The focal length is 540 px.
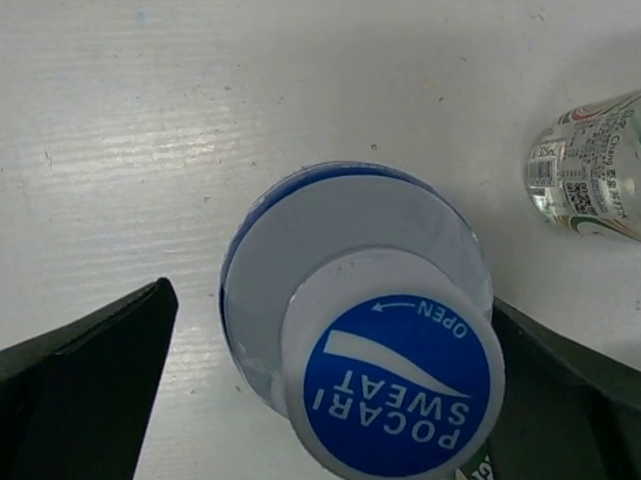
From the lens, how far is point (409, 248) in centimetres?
10.0

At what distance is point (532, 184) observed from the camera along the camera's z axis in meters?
0.26

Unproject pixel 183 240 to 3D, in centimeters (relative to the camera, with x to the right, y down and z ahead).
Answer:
(-6.8, 0.0, 27.0)

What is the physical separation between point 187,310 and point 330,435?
21.2 centimetres

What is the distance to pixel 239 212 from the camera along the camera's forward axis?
0.886 ft

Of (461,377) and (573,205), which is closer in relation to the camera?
(461,377)

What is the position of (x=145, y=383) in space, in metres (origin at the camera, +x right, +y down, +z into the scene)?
(-0.042, 0.035, 0.131)

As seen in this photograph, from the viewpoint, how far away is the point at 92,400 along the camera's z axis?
4.07 inches

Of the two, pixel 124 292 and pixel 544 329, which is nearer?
pixel 544 329

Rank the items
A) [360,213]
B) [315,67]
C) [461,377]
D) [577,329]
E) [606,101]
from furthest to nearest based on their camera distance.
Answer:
[577,329], [315,67], [606,101], [360,213], [461,377]

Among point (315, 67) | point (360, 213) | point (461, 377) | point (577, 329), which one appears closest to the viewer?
point (461, 377)

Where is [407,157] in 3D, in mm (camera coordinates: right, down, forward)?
(45, -42, 273)

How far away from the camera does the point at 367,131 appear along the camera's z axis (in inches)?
10.65

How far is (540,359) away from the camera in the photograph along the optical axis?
9.3 centimetres

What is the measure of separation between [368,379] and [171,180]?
8.51 inches

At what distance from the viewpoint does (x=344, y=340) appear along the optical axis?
7.2cm

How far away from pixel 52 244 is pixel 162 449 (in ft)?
0.39

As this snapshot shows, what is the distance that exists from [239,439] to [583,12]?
0.29 m

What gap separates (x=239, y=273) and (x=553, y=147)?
0.605 ft

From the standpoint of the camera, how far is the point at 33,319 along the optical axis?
0.881 feet

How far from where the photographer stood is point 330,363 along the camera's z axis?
2.84 inches

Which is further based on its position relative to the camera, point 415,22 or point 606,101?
point 415,22

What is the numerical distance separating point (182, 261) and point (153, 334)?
0.450 ft
